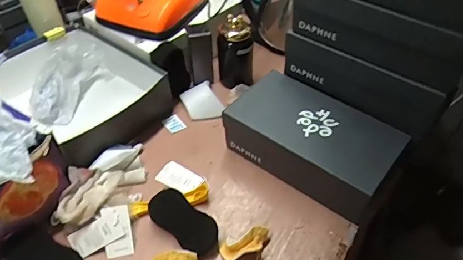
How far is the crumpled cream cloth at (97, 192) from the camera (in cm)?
67.3
